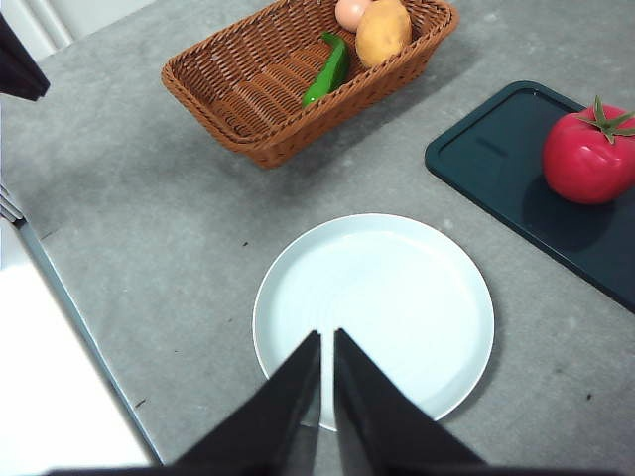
<question>Under 30 cm from the camera, the tray at pixel 516,169?</question>
<answer>no</answer>
<question>From this vantage point, how far off is the orange round fruit at pixel 384,30 in centimeters? No need to be exact.</question>
<answer>47</answer>
<question>I need the actual distance from the orange round fruit at pixel 384,30 to the green vegetable at pixel 327,72, not the on-screen one. Measure in centimeters. No need to be exact.</question>
<answer>7</answer>
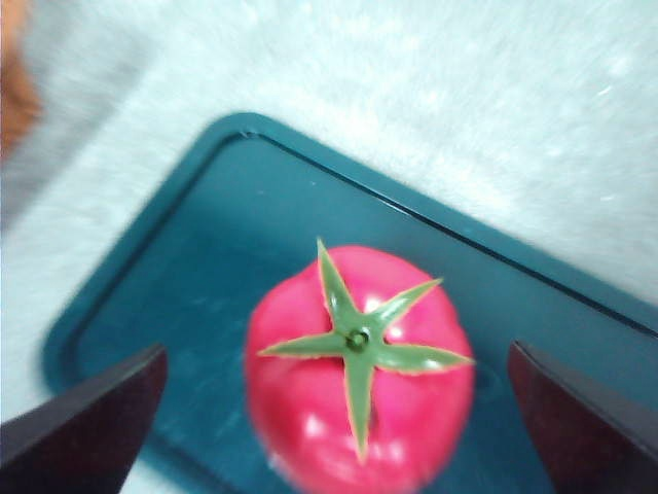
<question>Under 6.1 cm from the camera, the tomato at pixel 359,380?</question>
<answer>no</answer>
<question>From this vantage point, how far off is the spot at pixel 533,175 in centimeters? No need to be exact.</question>
<answer>22</answer>
<question>I need the actual distance from the spot at pixel 533,175 to the tomato at pixel 359,380, not the on-screen one. Measure in centimeters. No need to be exact.</question>
<answer>15</answer>
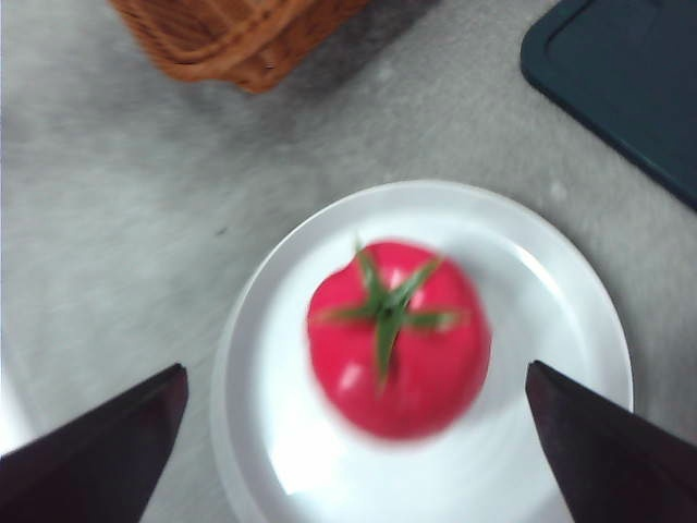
<question>Under 10 cm from the camera, the tomato at pixel 398,339?</question>
<answer>no</answer>
<question>From this vantage point, how far off is the spot at pixel 130,402 in centimeters? No need to be exact.</question>
<answer>10</answer>
<question>I need the actual distance from the spot at pixel 130,402 to the spot at pixel 424,313, not the on-screen one. Measure in centimeters. No need to be exact.</question>
<answer>11</answer>
